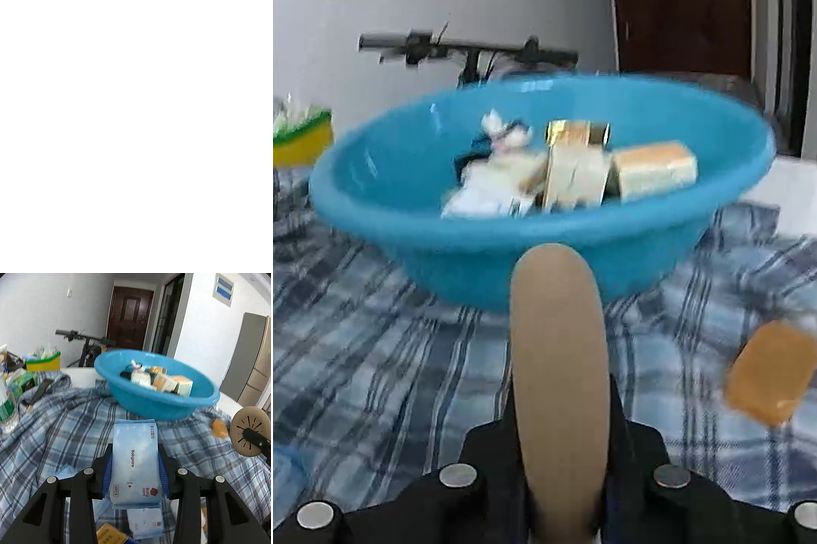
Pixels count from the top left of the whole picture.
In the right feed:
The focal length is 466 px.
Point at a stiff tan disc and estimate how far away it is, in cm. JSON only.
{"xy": [558, 374], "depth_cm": 7.9}
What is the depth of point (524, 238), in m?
0.201
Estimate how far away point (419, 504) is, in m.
0.067
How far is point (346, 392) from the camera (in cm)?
25.7
